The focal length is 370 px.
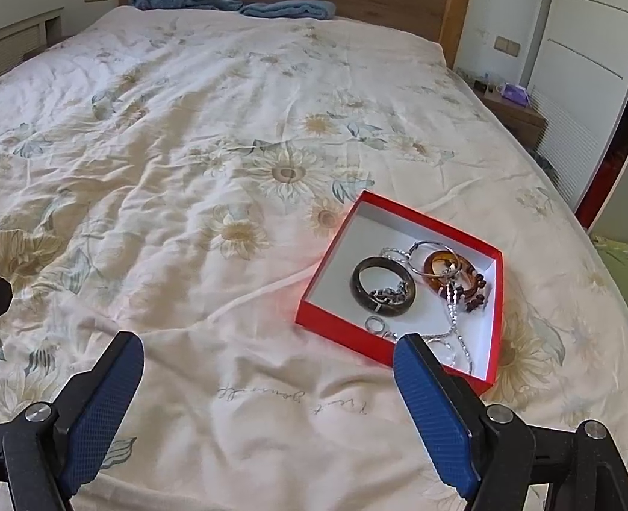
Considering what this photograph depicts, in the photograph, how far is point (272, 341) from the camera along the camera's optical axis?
1.124 ft

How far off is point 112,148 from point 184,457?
0.458m

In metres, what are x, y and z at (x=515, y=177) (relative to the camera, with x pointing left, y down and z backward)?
(-0.422, -0.154, -0.680)

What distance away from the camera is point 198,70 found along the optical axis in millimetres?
855

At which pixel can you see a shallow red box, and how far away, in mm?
(401, 291), 411 mm

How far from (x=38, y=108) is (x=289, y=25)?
1.002m

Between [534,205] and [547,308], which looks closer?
[547,308]

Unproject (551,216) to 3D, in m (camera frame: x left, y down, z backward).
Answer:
(-0.439, -0.065, -0.578)

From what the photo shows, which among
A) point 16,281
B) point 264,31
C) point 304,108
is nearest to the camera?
point 16,281

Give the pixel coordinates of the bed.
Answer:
(164, 164)

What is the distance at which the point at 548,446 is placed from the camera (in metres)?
0.070

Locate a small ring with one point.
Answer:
(374, 324)

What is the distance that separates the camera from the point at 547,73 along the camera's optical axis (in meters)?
1.549

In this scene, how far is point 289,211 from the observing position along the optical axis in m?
0.484

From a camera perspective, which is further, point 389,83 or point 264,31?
point 264,31

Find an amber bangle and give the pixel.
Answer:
(444, 270)

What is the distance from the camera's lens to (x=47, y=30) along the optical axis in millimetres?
1487

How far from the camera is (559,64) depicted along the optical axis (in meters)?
1.427

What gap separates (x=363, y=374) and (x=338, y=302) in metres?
0.090

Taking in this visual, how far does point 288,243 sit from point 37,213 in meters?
0.333

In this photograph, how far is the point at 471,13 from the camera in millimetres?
1578
